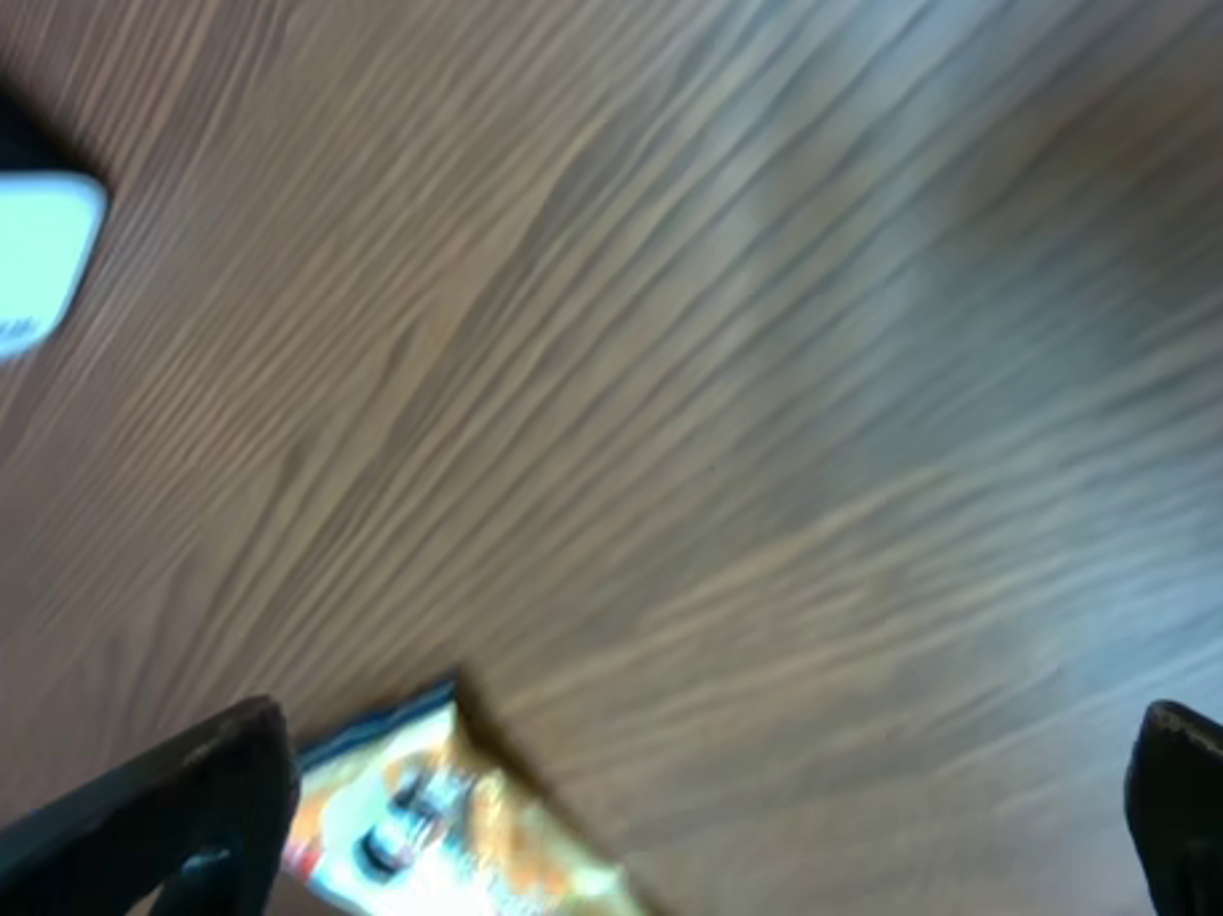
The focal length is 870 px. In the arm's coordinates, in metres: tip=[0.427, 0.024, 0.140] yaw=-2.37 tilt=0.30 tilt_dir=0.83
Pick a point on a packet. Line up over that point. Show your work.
Packet: pixel (432, 836)
Spot straight below the gripper: (882, 331)
Error right in the image ≈ -0.153 m
Error up in the image ≈ -0.220 m
Image right, in the arm's axes = (cos(yaw), sin(yaw)) = (cos(-2.37), sin(-2.37)) = (-0.717, -0.697)
Image up, in the arm's axes = (-sin(yaw), cos(yaw)) = (0.697, -0.717)
Move = error right × image right + error up × image up = -0.153 × (-0.717, -0.697) + (-0.220) × (0.697, -0.717) = (-0.044, 0.264) m
Target = tip + move = (0.427, 0.024) + (-0.044, 0.264) = (0.383, 0.288) m
Distance to move = √((-0.044)² + 0.264²) = 0.268 m
Already lined up (within 0.02 m)? 0.268 ≥ 0.02, so no
